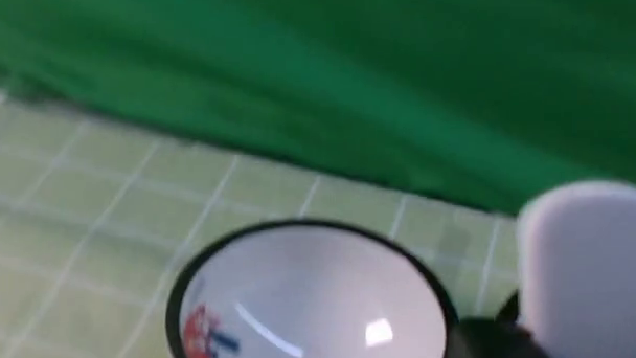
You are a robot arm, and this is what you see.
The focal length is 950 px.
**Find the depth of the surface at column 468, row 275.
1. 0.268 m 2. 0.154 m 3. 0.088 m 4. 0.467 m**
4

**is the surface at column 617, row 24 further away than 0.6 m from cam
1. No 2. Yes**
1

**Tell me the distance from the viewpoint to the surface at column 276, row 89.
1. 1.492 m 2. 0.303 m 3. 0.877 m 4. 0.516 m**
4

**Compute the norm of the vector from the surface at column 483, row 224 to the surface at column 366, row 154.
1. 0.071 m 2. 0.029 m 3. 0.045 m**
1

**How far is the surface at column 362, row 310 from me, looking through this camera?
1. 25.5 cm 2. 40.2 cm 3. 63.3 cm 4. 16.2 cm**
2

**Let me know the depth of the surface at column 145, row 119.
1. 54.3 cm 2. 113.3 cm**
1

